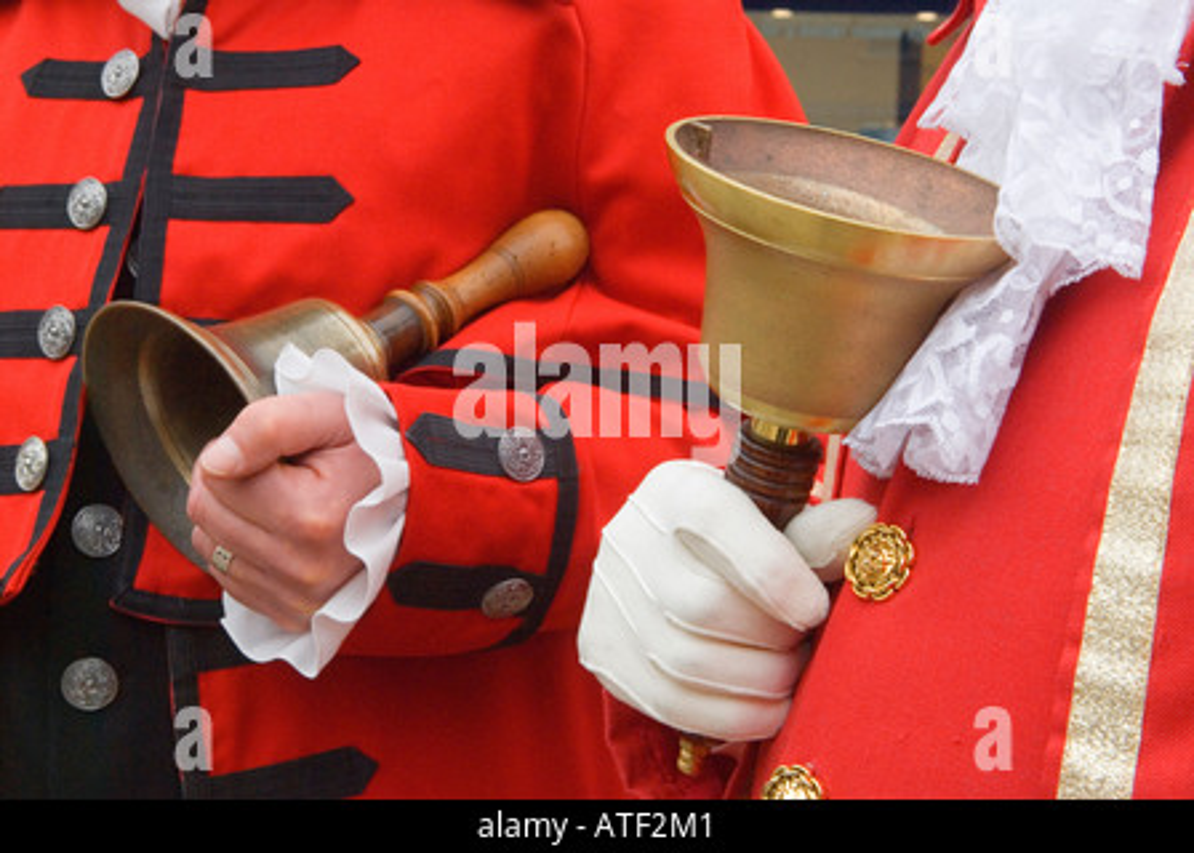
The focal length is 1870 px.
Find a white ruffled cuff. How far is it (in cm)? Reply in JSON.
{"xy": [361, 523], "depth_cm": 94.2}
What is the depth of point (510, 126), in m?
1.072
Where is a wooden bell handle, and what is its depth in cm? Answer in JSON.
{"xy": [776, 499], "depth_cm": 82.9}
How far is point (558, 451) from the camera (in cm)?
102.0
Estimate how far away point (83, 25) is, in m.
1.131
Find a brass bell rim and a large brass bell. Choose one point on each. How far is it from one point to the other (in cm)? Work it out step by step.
Brass bell rim: pixel (803, 219), depth ≈ 71.8 cm
Large brass bell: pixel (822, 283), depth ≈ 73.6 cm
Difference across the image ≈ 2.5 cm
Depth difference = 73.6 − 71.8 = 1.8 cm
Total distance = √(difference across the image² + depth difference²) = √(2.5² + 1.8²) = 3.1 cm
